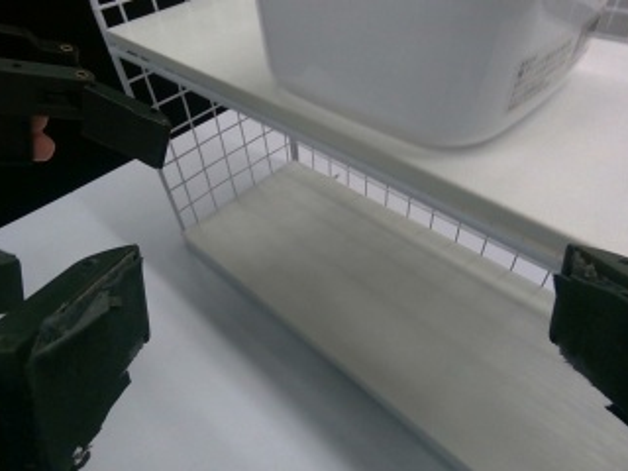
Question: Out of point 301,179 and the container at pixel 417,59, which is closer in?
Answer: The container at pixel 417,59

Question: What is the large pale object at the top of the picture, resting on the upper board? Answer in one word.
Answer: Container

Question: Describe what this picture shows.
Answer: Dark gripper fingers are in front of a white two-level shelf with wire mesh sides, with a pale plastic container on the upper level and an empty lower level.

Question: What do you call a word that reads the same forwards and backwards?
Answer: A palindrome

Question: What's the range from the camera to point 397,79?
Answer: 152 mm

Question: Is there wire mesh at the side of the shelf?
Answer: Yes, there is wire mesh at the side of the shelf.

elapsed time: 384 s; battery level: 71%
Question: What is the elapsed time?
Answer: The elapsed time is 384 s.

